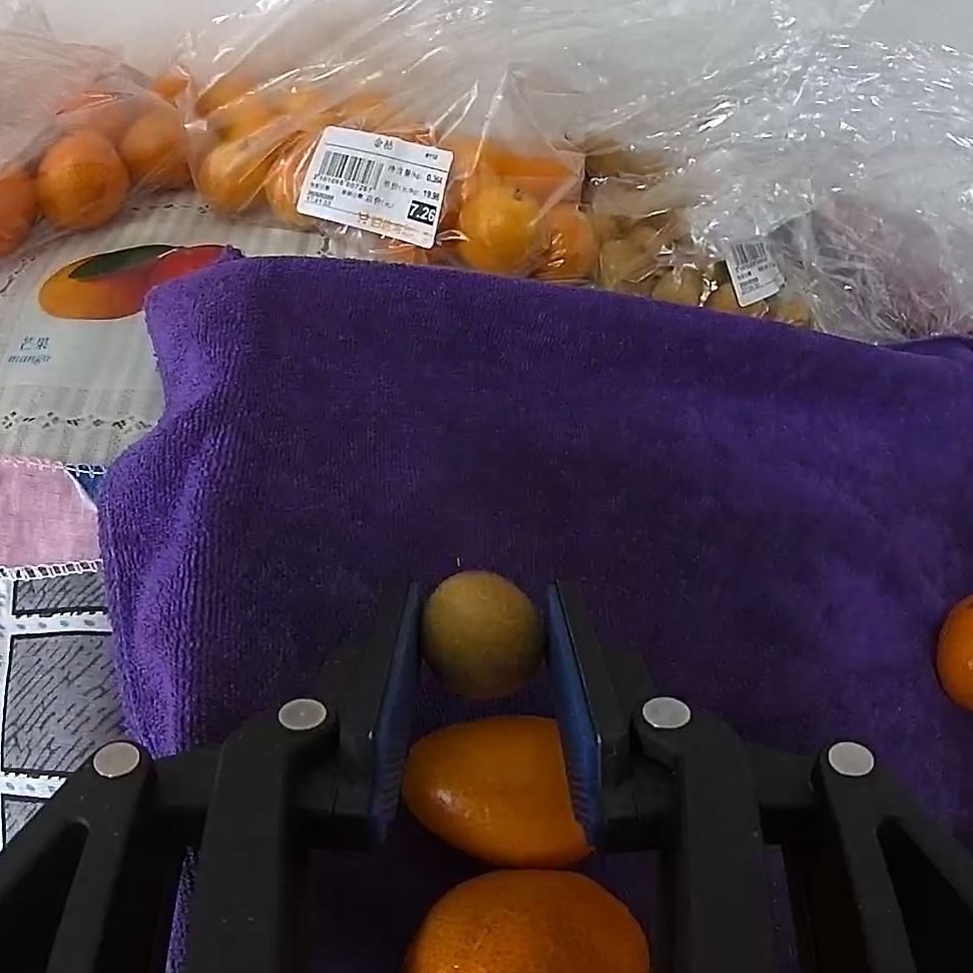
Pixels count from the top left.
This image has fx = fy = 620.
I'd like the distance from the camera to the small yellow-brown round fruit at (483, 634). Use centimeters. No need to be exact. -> 10
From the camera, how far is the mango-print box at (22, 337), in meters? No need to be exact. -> 0.16
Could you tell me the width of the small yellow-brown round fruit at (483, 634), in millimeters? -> 23
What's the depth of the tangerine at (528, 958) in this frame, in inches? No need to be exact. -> 3
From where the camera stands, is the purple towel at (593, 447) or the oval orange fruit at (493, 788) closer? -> oval orange fruit
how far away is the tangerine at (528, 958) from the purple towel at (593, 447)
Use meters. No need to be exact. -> 0.14
